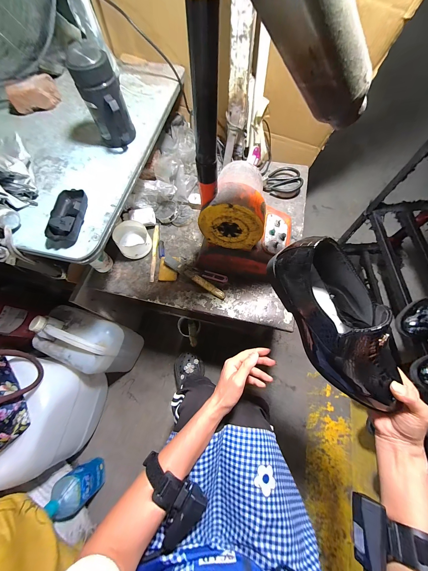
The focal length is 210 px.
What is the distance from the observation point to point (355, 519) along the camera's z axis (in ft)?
0.920

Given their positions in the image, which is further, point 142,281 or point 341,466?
point 341,466

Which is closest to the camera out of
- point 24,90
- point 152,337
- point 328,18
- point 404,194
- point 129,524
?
point 328,18

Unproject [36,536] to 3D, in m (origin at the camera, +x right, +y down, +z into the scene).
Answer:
(-0.365, 0.517, 0.428)

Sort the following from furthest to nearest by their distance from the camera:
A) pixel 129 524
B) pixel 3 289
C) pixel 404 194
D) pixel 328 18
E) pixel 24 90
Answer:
pixel 404 194 → pixel 3 289 → pixel 24 90 → pixel 129 524 → pixel 328 18

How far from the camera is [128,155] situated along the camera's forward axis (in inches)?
18.51

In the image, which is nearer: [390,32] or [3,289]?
[390,32]

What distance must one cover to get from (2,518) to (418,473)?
74.7cm

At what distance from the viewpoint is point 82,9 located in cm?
44.1

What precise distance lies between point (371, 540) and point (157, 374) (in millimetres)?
684

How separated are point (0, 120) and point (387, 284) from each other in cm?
141.6

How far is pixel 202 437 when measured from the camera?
0.327 meters

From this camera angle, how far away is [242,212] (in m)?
0.368

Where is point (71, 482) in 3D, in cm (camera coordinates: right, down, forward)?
(-39.7, 54.6, 57.8)

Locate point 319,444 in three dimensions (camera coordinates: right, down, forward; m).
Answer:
(0.371, 0.557, 0.731)

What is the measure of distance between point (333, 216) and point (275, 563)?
3.792 ft

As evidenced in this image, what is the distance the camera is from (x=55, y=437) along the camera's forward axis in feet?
1.825

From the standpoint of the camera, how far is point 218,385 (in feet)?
1.174

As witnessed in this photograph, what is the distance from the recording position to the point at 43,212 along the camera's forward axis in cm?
42.3

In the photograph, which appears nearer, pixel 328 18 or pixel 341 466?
pixel 328 18

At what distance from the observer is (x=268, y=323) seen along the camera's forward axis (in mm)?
515

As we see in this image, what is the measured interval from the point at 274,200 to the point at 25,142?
64.0 cm

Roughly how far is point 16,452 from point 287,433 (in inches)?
30.98
